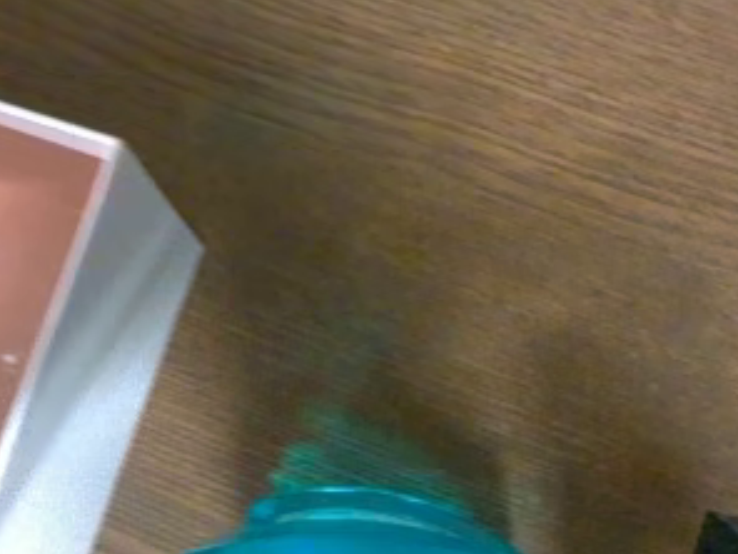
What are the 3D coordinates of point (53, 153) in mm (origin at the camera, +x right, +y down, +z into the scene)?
(-68, -26, 168)

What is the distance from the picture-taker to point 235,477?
0.234m

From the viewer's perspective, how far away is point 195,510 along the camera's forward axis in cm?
23.2

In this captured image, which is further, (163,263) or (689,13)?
(689,13)

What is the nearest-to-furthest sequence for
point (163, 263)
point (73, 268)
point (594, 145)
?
point (73, 268), point (163, 263), point (594, 145)

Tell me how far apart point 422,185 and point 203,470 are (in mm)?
108

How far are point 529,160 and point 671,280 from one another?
0.182ft

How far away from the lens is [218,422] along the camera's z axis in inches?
9.31

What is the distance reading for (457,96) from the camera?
0.847 feet

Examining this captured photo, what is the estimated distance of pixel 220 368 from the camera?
0.240 meters

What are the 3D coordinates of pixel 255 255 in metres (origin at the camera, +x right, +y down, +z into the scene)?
(-0.035, -0.006, 0.246)

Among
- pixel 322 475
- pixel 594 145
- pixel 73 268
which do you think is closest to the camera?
pixel 73 268

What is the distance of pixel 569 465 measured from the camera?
0.238 meters

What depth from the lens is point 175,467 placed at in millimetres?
234

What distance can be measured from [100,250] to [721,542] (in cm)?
12.1

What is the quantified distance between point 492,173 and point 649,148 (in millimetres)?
49

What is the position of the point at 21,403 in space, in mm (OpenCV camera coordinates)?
(-65, 24, 146)

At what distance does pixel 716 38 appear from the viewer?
0.265m

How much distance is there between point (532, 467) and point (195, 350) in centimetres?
10.4

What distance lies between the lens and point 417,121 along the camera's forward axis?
0.256m

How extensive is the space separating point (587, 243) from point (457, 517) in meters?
0.090

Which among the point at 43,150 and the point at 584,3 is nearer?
the point at 43,150

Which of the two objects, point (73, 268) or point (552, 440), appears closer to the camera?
point (73, 268)
